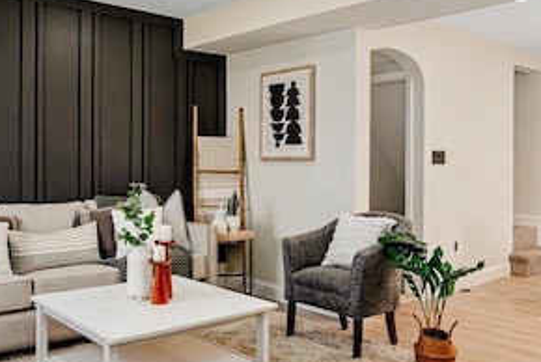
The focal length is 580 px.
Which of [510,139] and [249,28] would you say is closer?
[249,28]

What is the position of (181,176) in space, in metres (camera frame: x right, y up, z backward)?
(-0.85, 0.04, -5.48)

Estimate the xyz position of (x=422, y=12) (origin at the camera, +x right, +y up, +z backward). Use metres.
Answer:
(1.04, 1.17, -4.12)

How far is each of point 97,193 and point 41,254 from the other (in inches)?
42.3

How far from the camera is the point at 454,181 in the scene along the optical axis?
575 centimetres

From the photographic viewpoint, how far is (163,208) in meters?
4.70

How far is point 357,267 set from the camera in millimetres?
3612

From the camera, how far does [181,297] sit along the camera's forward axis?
3.16 m

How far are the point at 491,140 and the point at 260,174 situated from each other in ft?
8.37

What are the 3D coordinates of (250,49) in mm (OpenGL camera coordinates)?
(-198, 1238, -5470)

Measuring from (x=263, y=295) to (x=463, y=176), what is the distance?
7.55ft

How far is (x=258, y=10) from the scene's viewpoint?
4614 millimetres

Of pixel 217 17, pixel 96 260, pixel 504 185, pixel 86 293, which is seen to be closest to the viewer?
pixel 86 293

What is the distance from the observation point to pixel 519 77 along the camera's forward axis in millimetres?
7662

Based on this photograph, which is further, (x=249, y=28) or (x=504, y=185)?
(x=504, y=185)

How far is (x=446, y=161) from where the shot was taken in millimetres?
5651

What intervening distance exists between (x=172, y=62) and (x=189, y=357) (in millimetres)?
3137

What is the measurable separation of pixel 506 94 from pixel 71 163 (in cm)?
464

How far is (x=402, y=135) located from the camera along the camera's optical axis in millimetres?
6828

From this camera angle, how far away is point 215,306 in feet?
9.76

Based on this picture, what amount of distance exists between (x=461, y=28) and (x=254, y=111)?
2162 millimetres

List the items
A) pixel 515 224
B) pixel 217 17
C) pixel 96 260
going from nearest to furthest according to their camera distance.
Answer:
1. pixel 96 260
2. pixel 217 17
3. pixel 515 224

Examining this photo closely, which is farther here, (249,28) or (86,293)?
(249,28)
